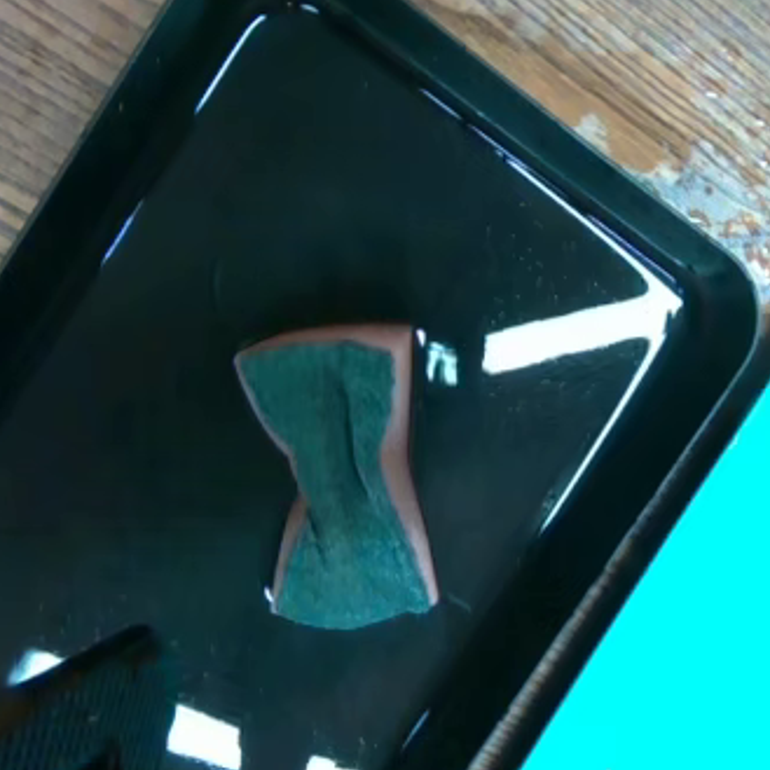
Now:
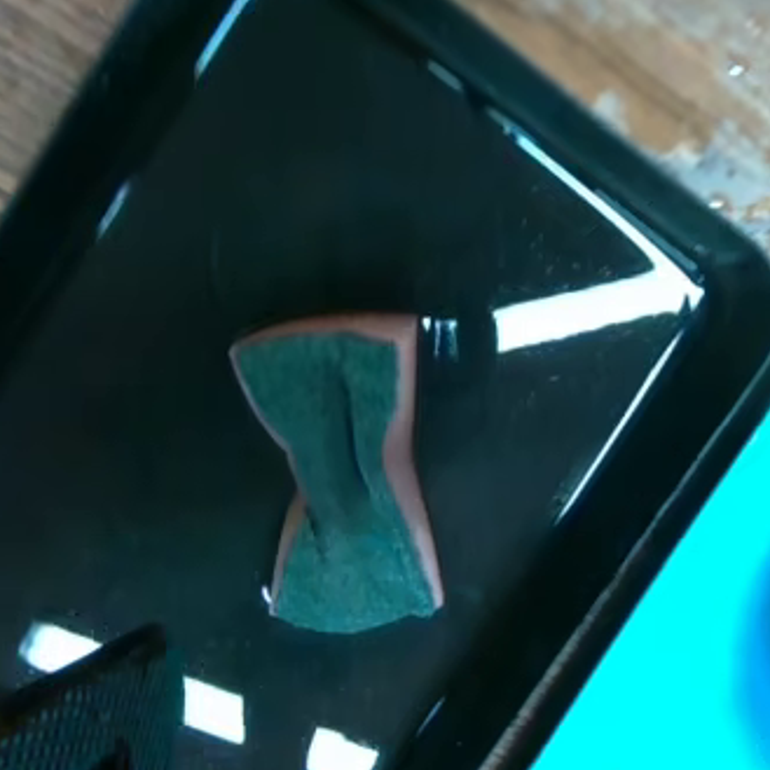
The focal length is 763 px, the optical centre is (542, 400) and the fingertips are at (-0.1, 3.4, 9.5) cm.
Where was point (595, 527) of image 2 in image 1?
[582, 529]
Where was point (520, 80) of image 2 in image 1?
[509, 106]
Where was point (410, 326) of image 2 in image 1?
[406, 336]
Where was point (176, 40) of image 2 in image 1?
[186, 70]
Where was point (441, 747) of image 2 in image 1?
[434, 744]
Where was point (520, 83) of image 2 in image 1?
[509, 108]
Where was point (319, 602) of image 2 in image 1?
[319, 599]
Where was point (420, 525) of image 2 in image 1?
[415, 526]
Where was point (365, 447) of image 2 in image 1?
[363, 450]
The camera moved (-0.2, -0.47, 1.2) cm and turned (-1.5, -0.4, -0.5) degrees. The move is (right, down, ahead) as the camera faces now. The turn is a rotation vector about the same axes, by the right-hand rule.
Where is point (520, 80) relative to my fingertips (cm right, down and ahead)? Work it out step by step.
In image 1: (509, 106)
Lens distortion: small
With the camera's turn undone = (509, 106) rotated by (1.5, 0.4, 0.5) degrees = (517, 83)
Disparity in x = 517 - 520 = -3 px, too small to triangulate
Estimated depth ≈ 20.8 cm
Right of the camera = (x - centre x) * depth / focal length = (520 - 542) * 20.8 / 763 = -0.6 cm
Down from the camera = (y - centre y) * depth / focal length = (80 - 400) * 20.8 / 763 = -8.7 cm
Offset = (right, down, depth) - fingertips = (-0.6, -8.7, 20.8) - (-0.1, 3.4, 9.5) = (-0.5, -12.1, 11.3) cm
Between the fingers? no
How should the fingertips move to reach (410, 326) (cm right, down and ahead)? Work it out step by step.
In image 1: (406, 336)
Lens distortion: small
With the camera's turn undone = (406, 336) rotated by (1.5, 0.4, 0.5) degrees = (412, 315)
Disparity in y = 315 - 326 = -11 px
Pixels from centre = 315 - 400 = -85 px
Depth = (focal length * move down - pixels from centre * move ahead) / disparity = (763 * (-0.47) - (-85) * 1.2) / (-11) = (-358.61 - (-102)) / (-11) = -256.61 / (-11) = 23.3 cm
Right of the camera = (x - centre x) * depth / focal length = (410 - 542) * 23.3 / 763 = -4.0 cm
Down from the camera = (y - centre y) * depth / focal length = (326 - 400) * 23.3 / 763 = -2.3 cm
Offset = (right, down, depth) - fingertips = (-4.0, -2.3, 23.3) - (-0.1, 3.4, 9.5) = (-3.9, -5.7, 13.8) cm
Between the fingers? no
